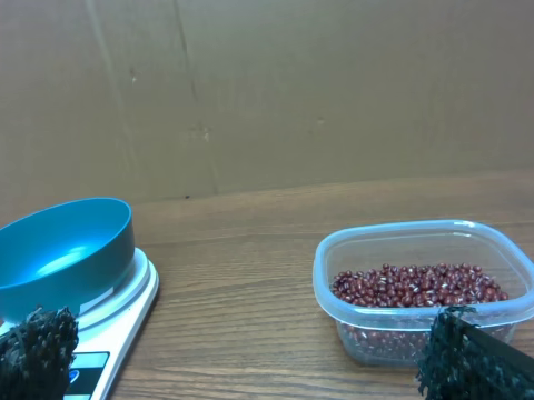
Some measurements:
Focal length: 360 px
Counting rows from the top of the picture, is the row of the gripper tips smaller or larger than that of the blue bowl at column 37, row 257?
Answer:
Larger
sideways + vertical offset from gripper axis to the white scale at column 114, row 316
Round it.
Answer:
Left by 14 cm, down by 18 cm
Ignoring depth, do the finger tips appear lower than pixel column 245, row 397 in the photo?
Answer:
No
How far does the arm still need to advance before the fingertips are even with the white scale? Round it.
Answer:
20 cm
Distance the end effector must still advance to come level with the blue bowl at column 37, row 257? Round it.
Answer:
28 cm
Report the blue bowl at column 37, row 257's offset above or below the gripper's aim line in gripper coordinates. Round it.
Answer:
Down by 17 cm
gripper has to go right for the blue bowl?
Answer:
No
